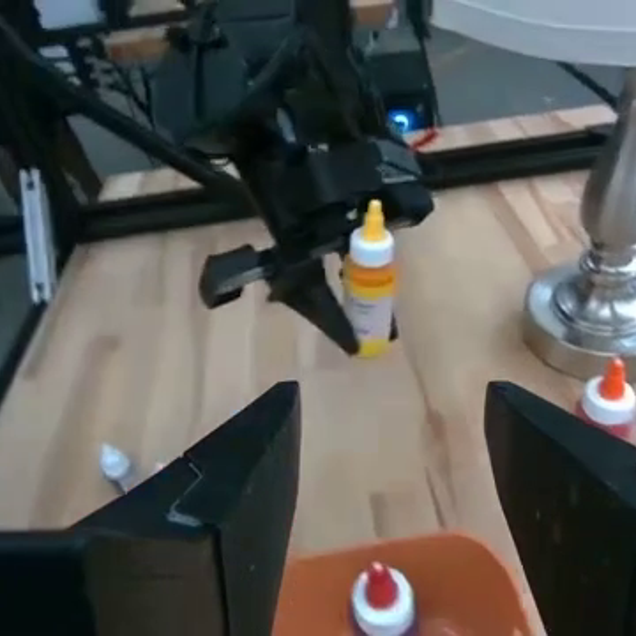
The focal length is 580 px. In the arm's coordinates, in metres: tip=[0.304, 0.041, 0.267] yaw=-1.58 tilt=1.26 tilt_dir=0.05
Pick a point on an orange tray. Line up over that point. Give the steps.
Orange tray: pixel (469, 606)
Where the gripper would land: below the picture
Gap right in the picture ≈ 0.014 m
Gap up in the picture ≈ 0.072 m
Picture right, in the arm's axes = (cos(yaw), sin(yaw)) = (cos(-1.58), sin(-1.58)) = (-0.009, -1.000)
Picture up, in the arm's axes = (-sin(yaw), cos(yaw)) = (1.000, -0.009)
Move = gap right × picture right + gap up × picture up = 0.014 × (-0.009, -1.000) + 0.072 × (1.000, -0.009) = (0.072, -0.015) m
New position = tip + move = (0.304, 0.041) + (0.072, -0.015) = (0.376, 0.026) m
Distance to move = √(0.072² + (-0.015)²) = 0.074 m
Lined up to begin with (within 0.02 m)? 0.074 ≥ 0.02, so no
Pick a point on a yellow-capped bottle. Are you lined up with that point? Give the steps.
Yellow-capped bottle: pixel (371, 267)
Where the gripper would land: below the picture
Gap right in the picture ≈ -0.018 m
Gap up in the picture ≈ 0.231 m
Picture right, in the arm's axes = (cos(yaw), sin(yaw)) = (cos(-1.58), sin(-1.58)) = (-0.009, -1.000)
Picture up, in the arm's axes = (-sin(yaw), cos(yaw)) = (1.000, -0.009)
Move = gap right × picture right + gap up × picture up = -0.018 × (-0.009, -1.000) + 0.231 × (1.000, -0.009) = (0.231, 0.016) m
New position = tip + move = (0.304, 0.041) + (0.231, 0.016) = (0.535, 0.057) m
Distance to move = √(0.231² + 0.016²) = 0.232 m
Lined up (within 0.02 m)? 0.232 ≥ 0.02, so no
